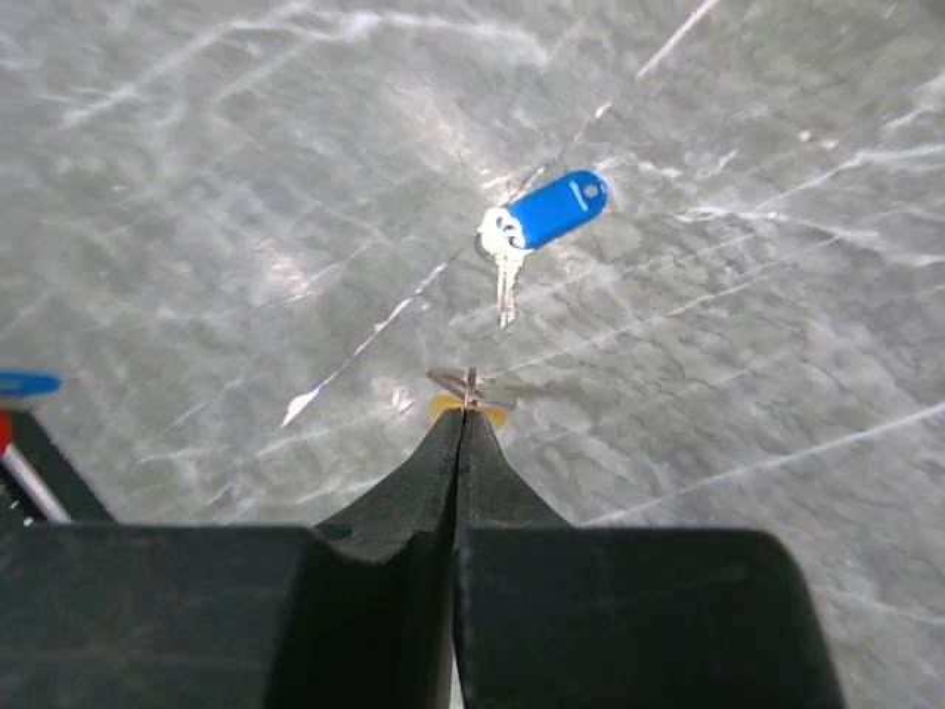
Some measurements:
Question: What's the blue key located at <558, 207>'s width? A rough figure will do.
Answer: 1 inch

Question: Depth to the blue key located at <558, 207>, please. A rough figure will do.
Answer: 10 inches

